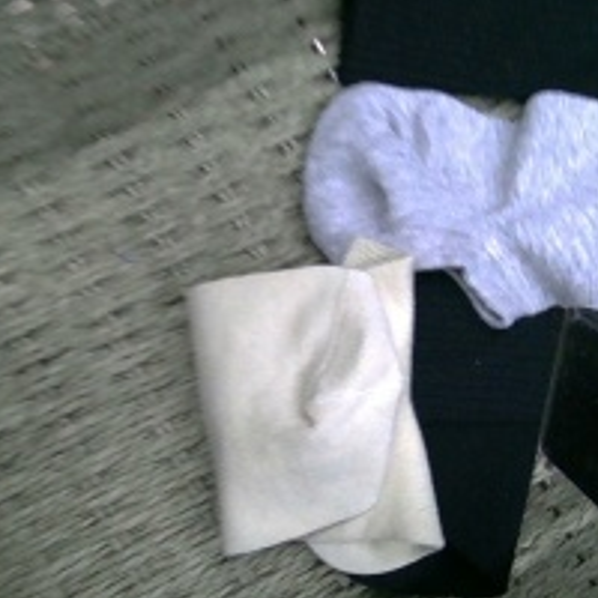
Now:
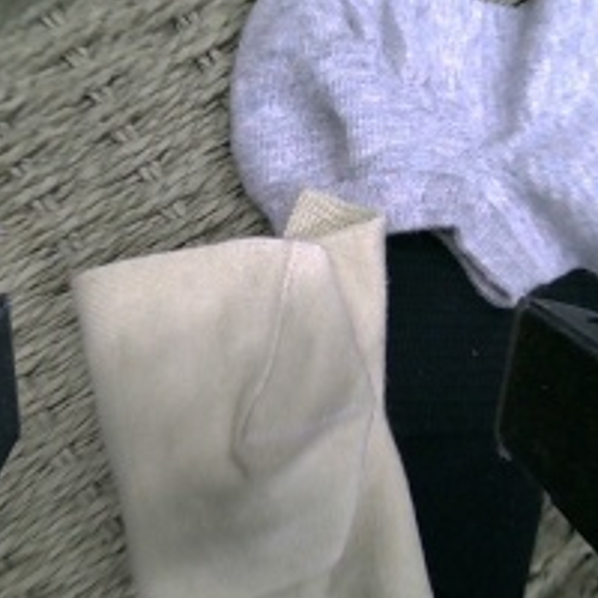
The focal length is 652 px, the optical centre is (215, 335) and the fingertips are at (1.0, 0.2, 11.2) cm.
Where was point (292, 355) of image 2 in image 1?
[346, 344]
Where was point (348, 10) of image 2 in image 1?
[390, 118]
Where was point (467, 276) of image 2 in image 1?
[472, 304]
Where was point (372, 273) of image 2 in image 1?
[404, 295]
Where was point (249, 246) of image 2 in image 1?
[318, 271]
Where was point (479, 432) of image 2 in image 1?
[483, 422]
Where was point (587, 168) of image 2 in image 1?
[558, 233]
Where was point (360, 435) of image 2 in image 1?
[393, 405]
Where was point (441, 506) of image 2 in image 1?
[451, 480]
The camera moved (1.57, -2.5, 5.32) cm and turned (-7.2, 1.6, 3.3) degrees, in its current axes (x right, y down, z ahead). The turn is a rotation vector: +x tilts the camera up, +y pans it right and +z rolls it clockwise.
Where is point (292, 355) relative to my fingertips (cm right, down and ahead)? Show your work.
In image 1: (346, 344)
Lens distortion: small
Corrected for the turn = (346, 344) rotated by (7.2, -1.6, -3.3) degrees = (326, 255)
Parallax in y = 255 - 355 = -100 px
Pixels from centre = 255 - 335 = -80 px
Depth = (focal length * move down - pixels from centre * move ahead) / parallax = (652 * (-2.5) - (-80) * 5.32) / (-100) = (-1630 - (-425.6)) / (-100) = -1204.4 / (-100) = 12.0 cm
Right of the camera = (x - centre x) * depth / focal length = (292 - 215) * 12.0 / 652 = 1.4 cm
Down from the camera = (y - centre y) * depth / focal length = (355 - 335) * 12.0 / 652 = 0.4 cm
Offset = (right, down, depth) - fingertips = (1.4, 0.4, 12.0) - (1.0, 0.2, 11.2) = (0.4, 0.2, 0.8) cm
Would the fingertips close on that exact spot? maybe
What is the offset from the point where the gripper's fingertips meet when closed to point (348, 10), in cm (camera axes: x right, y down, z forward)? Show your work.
In image 1: (390, 118)
Lens distortion: small
Corrected for the turn = (390, 118) rotated by (7.2, -1.6, -3.3) degrees = (364, 15)
Parallax in x = 364 - 348 = 16 px
Pixels from centre = 364 - 215 = 149 px
Depth = (focal length * move right - pixels from centre * move ahead) / parallax = (652 * 1.57 - 149 * 5.32) / 16 = (1023.64 - 792.68) / 16 = 230.96 / 16 = 14.4 cm
Right of the camera = (x - centre x) * depth / focal length = (348 - 215) * 14.4 / 652 = 2.9 cm
Down from the camera = (y - centre y) * depth / focal length = (10 - 335) * 14.4 / 652 = -7.2 cm
Offset = (right, down, depth) - fingertips = (2.9, -7.2, 14.4) - (1.0, 0.2, 11.2) = (1.9, -7.4, 3.2) cm
Would the fingertips close on that exact spot? no
